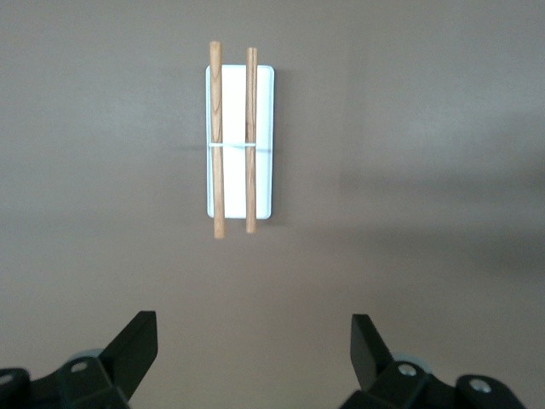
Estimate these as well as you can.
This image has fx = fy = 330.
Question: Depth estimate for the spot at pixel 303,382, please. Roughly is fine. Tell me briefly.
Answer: 24 inches or so.

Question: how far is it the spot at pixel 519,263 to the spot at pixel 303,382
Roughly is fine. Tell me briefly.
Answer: Around 17 inches.

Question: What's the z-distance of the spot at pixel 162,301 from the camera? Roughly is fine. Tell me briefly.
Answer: Depth: 23 inches.

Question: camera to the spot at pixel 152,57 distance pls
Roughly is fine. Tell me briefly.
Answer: About 20 inches from the camera.

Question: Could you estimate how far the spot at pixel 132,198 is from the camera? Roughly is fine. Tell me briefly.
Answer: Close to 22 inches.

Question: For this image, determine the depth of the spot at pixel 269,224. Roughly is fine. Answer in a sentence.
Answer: It's 22 inches away.

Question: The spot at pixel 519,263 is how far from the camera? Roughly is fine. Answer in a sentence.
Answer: It's 22 inches away.

